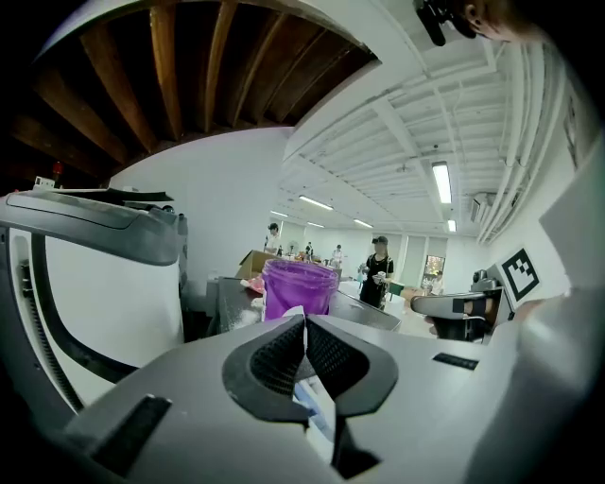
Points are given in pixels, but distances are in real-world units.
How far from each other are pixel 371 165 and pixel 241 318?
277.1 centimetres

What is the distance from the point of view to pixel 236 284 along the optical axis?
21.78 inches

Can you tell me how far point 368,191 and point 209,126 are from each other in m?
3.307

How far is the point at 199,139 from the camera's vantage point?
1.024 meters

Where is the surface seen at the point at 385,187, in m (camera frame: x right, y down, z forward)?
(1.809, -1.229, 2.733)

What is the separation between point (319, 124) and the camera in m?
1.305

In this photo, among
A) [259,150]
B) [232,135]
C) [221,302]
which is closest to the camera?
[221,302]

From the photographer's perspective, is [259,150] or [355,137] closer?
[259,150]

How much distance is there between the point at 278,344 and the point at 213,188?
1545 mm

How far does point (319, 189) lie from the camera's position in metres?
3.651

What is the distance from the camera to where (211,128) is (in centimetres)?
103.8

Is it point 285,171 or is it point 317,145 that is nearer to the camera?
point 317,145

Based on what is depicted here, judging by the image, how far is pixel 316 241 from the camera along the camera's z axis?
542.4 centimetres

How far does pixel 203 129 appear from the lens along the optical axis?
3.190ft

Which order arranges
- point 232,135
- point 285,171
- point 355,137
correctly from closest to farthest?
point 232,135 < point 355,137 < point 285,171

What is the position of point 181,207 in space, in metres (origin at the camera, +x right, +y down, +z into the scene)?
(-1.109, -0.338, 1.069)

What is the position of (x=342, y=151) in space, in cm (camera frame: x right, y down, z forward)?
(65.2, -148.5, 201.4)

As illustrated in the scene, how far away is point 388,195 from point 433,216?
65.49 inches

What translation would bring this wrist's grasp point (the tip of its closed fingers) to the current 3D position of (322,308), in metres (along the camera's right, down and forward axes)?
(0.033, 0.075, 0.158)

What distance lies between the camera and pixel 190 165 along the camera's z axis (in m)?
1.038

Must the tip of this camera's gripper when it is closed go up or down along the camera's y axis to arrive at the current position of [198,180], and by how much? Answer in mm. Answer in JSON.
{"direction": "up", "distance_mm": 661}

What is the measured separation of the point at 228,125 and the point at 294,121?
2.758ft

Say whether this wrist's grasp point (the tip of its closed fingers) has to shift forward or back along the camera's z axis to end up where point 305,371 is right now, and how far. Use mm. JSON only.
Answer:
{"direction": "forward", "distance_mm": 92}

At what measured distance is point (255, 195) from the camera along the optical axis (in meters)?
1.499

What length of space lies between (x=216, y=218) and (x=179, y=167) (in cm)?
61.4

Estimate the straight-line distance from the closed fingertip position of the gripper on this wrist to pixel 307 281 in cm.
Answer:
13.1
